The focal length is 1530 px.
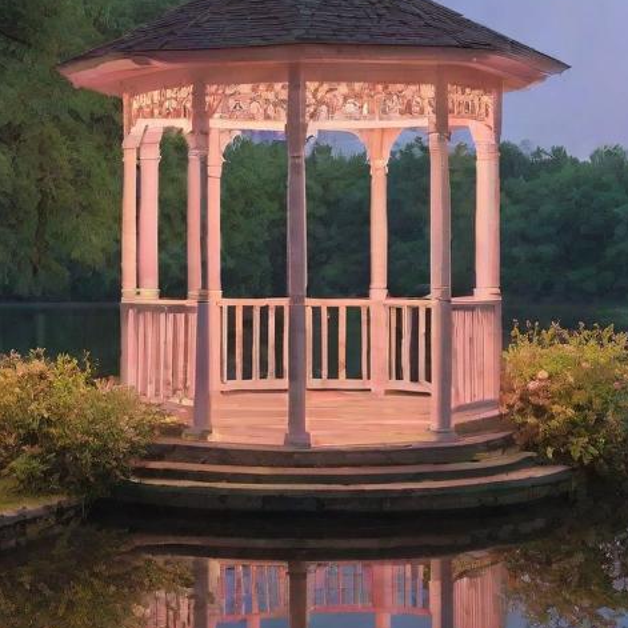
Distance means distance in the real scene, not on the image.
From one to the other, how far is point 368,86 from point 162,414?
307 centimetres

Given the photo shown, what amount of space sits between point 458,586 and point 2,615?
2523 millimetres

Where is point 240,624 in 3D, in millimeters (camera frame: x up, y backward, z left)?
(-1556, -7688, 368)

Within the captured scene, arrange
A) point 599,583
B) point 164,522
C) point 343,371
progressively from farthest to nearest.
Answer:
1. point 343,371
2. point 164,522
3. point 599,583

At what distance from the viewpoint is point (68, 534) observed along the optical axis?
10167 millimetres

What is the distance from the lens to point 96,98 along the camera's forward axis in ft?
59.4

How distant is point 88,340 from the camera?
119ft

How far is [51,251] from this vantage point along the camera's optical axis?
20.6m

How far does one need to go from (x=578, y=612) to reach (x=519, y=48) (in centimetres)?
531

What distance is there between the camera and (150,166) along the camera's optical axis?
1335 centimetres

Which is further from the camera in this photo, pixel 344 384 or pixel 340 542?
pixel 344 384

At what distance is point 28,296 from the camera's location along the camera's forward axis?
57896 millimetres

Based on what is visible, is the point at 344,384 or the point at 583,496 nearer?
the point at 583,496

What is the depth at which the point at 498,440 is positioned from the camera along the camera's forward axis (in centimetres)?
1191

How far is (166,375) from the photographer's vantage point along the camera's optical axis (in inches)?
481

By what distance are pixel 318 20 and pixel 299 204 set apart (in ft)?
4.59

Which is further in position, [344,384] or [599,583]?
[344,384]

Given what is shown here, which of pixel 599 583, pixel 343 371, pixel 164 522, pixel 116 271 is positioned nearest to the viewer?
pixel 599 583

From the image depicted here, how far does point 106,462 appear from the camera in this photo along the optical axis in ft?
35.3

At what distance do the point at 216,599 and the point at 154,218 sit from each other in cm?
597

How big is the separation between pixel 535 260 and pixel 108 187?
39.0 meters

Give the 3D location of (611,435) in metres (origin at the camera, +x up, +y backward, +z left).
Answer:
(-0.93, -11.82, -2.29)

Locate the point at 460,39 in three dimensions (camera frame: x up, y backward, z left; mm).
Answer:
(2043, -11344, -1090)
